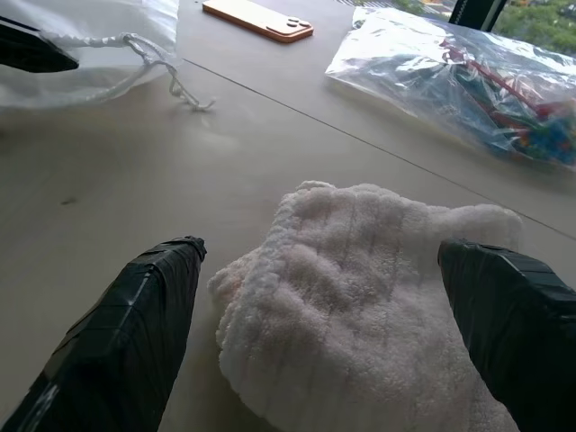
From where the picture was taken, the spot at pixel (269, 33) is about eighteen inches away.
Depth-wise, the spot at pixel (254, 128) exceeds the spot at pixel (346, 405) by seven inches.
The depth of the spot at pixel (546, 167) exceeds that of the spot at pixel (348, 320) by eight inches.
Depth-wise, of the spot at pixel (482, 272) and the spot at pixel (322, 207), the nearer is the spot at pixel (482, 272).
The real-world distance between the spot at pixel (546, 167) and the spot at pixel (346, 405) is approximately thirteen inches.
